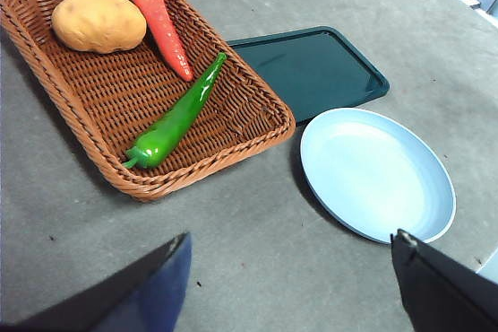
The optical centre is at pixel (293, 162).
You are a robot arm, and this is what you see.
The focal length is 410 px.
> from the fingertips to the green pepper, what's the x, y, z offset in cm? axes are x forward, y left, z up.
(26.6, 11.5, 7.1)
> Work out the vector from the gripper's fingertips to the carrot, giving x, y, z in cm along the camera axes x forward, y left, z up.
(33.0, 15.4, 20.1)
